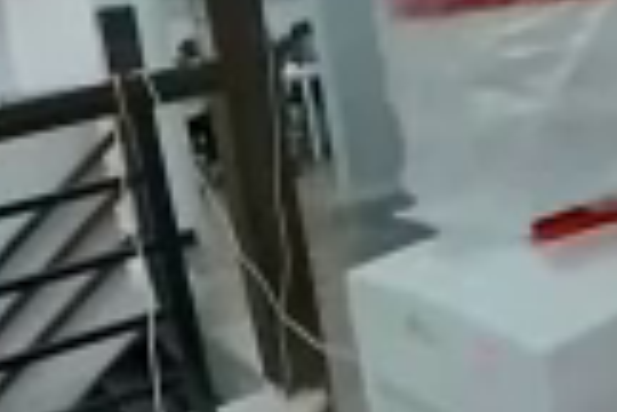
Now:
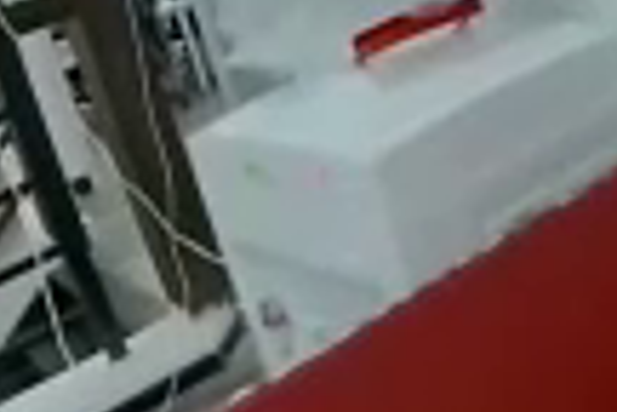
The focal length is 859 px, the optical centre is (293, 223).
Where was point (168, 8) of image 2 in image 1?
[294, 73]
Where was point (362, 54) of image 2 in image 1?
[540, 236]
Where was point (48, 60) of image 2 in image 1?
[178, 117]
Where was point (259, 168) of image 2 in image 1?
[422, 326]
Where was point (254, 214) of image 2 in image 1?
[409, 365]
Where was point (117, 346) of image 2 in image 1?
out of view
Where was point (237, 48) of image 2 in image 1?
[415, 206]
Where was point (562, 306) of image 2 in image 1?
out of view
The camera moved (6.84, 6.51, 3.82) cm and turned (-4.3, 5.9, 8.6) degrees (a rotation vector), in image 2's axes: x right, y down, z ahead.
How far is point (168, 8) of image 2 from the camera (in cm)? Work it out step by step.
Match in image 1: (294, 73)
Lens distortion: small
Corrected for the turn = (294, 73) rotated by (4.3, -5.9, -8.6) degrees = (177, 13)
Parallax in x = 177 - 168 = 9 px, too small to triangulate
Depth: about 543.9 cm
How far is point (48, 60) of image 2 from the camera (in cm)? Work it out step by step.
Match in image 1: (178, 117)
Lens distortion: too large to triangulate
Depth: about 232.6 cm
